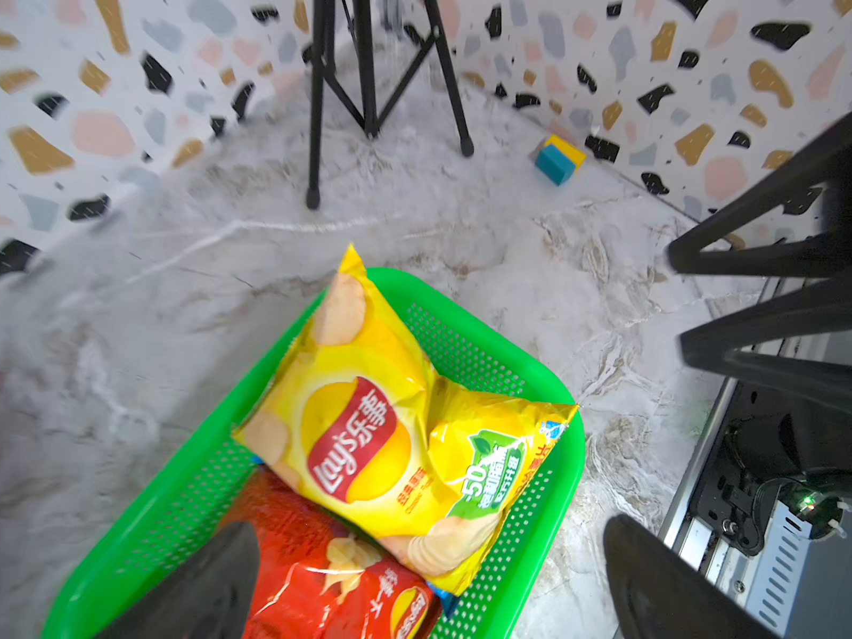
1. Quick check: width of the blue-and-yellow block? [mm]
58 mm
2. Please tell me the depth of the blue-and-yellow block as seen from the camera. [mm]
499 mm
